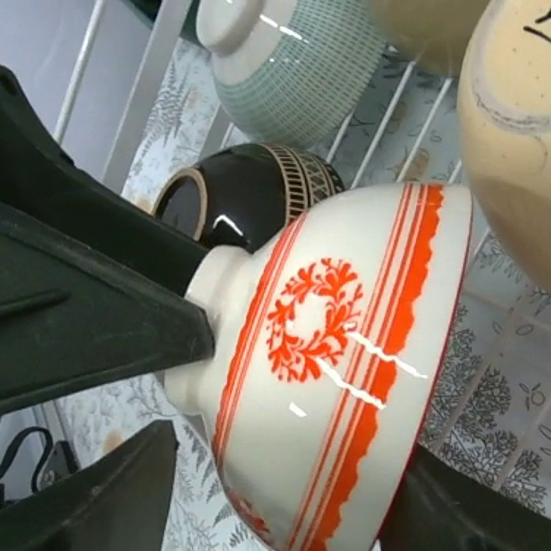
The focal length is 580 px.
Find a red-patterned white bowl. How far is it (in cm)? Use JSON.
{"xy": [331, 321], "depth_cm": 11.6}
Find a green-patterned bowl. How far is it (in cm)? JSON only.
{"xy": [296, 62], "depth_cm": 26.3}
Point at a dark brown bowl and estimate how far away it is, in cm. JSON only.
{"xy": [238, 197], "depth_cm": 24.4}
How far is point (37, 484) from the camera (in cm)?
60.1
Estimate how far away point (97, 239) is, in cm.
19.0
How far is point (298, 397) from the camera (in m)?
0.12
